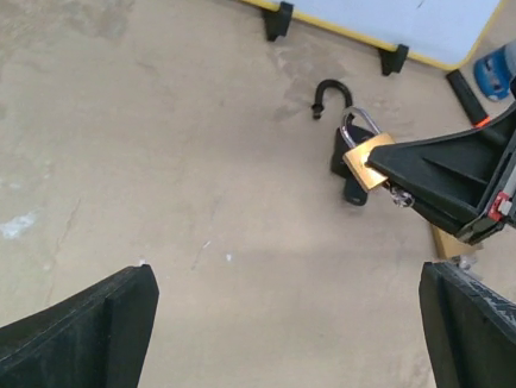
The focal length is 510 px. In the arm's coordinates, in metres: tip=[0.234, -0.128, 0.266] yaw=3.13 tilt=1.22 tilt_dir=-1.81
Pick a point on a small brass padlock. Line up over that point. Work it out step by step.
Small brass padlock: pixel (370, 177)
Going straight down, the gripper lands at: (105, 323)
Error right in the image ≈ 0.140 m
Error up in the image ≈ 0.099 m
Image right, in the arm's axes = (cos(yaw), sin(yaw)) = (cos(3.13), sin(3.13)) = (-1.000, 0.012)
Image up, in the arm's axes = (-sin(yaw), cos(yaw)) = (-0.012, -1.000)
Move = error right · image right + error up · image up = 0.140 · (-1.000, 0.012) + 0.099 · (-0.012, -1.000) = (-0.141, -0.097) m
Goal = tip + move = (0.234, -0.128) + (-0.141, -0.097) = (0.093, -0.225) m
Length of the move = √((-0.141)² + (-0.097)²) = 0.171 m
Already lined up (within 0.02 m)? 0.171 ≥ 0.02, so no
